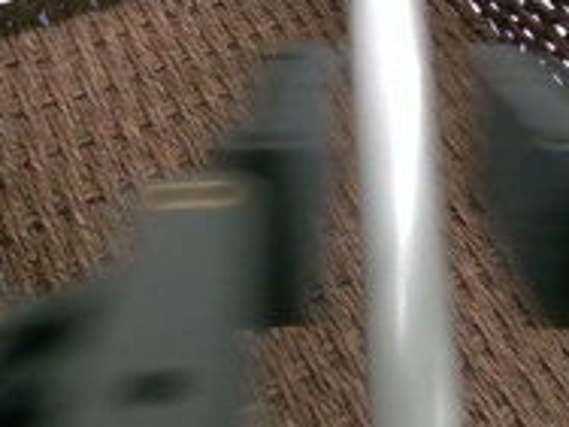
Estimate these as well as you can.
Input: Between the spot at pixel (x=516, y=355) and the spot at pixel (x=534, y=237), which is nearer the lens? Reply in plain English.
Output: The spot at pixel (x=534, y=237) is the nearer one.
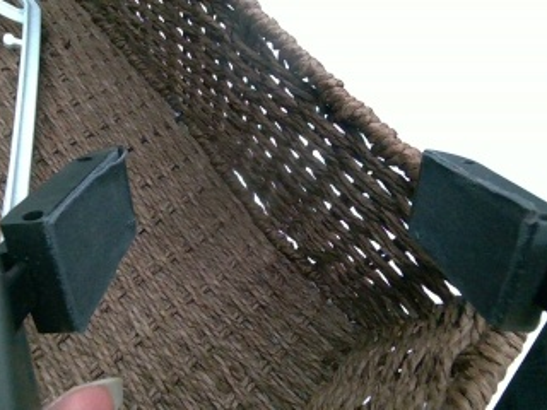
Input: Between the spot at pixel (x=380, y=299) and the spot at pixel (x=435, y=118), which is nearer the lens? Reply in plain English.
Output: The spot at pixel (x=380, y=299) is the nearer one.
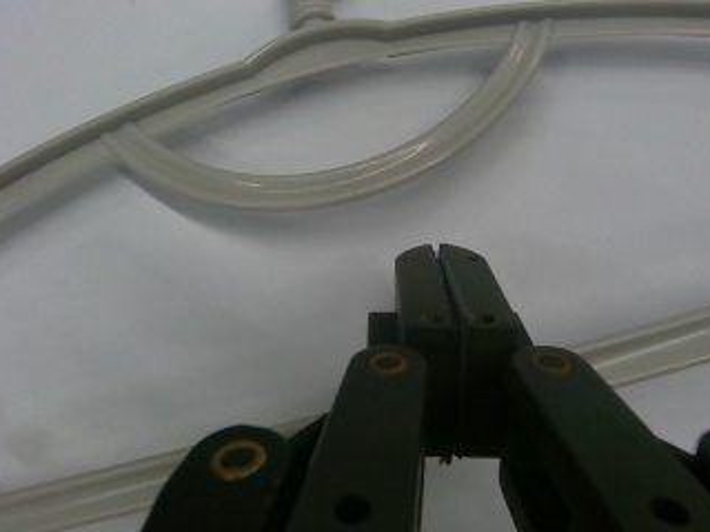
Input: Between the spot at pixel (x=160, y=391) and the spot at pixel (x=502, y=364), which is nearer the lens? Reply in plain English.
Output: The spot at pixel (x=502, y=364) is the nearer one.
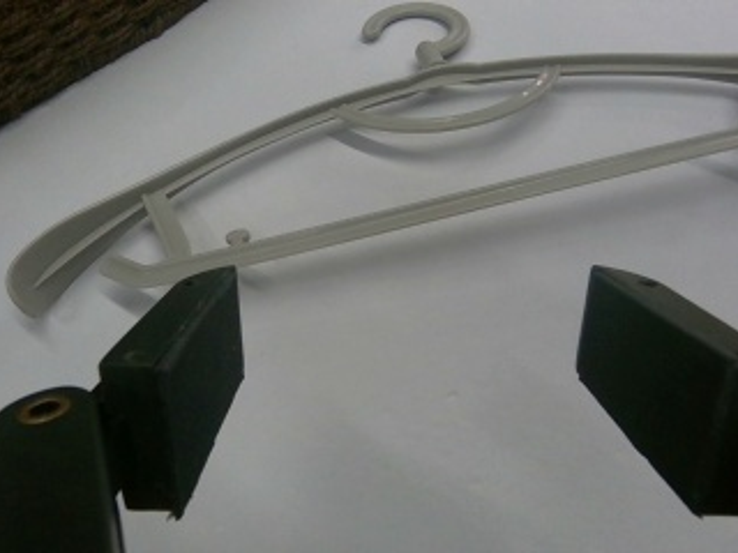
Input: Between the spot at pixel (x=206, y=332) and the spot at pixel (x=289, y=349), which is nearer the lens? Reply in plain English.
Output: The spot at pixel (x=206, y=332) is the nearer one.
